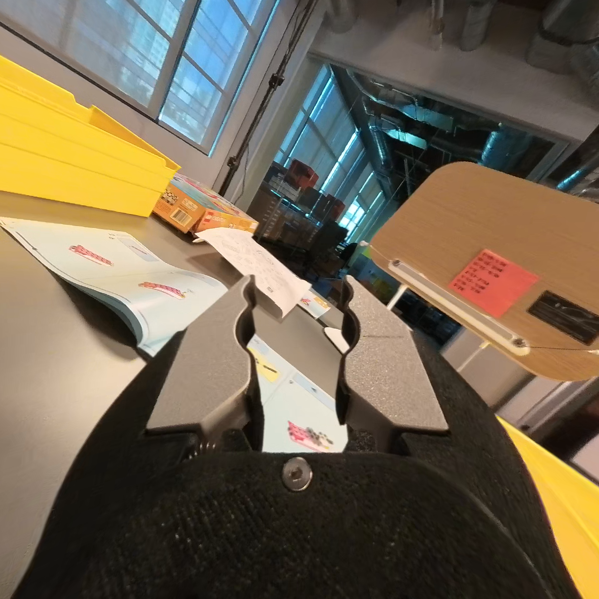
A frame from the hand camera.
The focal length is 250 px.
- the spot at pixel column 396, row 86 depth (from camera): 2.66 metres
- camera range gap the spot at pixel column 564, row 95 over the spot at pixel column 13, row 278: 1.82 metres
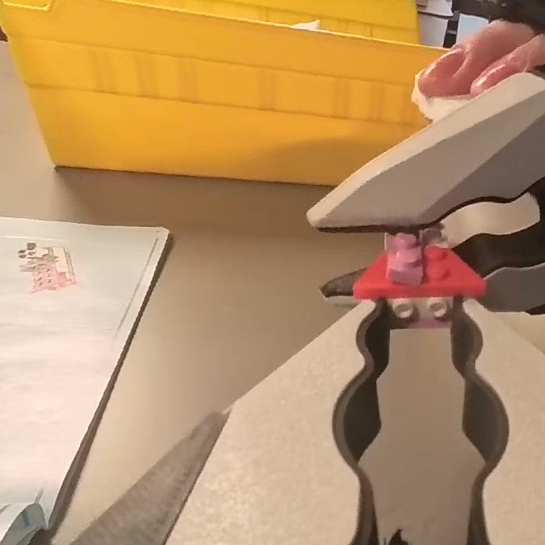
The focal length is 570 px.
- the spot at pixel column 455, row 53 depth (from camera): 0.17 metres
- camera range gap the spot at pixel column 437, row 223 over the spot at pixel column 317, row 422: 0.05 metres
